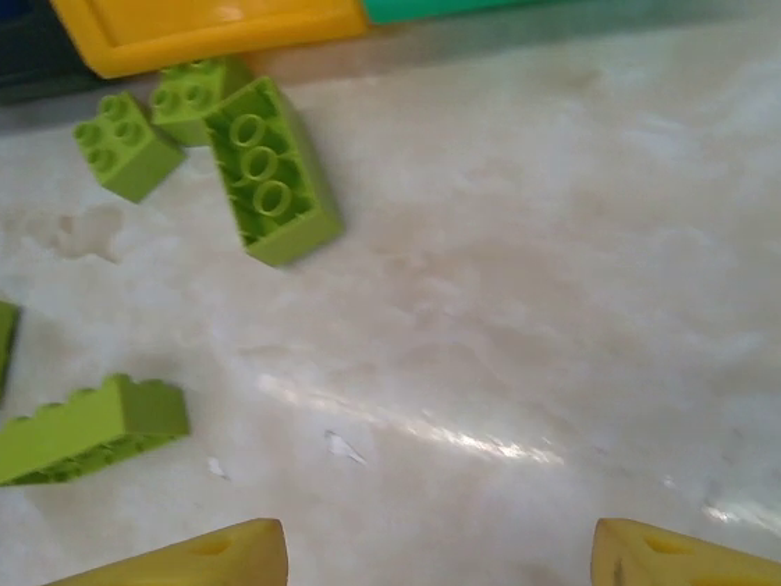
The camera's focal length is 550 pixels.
[request] Was the camera aimed too far left to have the small lime green lego at (273, 174) centred?
[reply] no
[request] Which direction, left or right, would the small lime green lego at (273, 174) travel in this view if relocated to the gripper's other side?
[reply] right
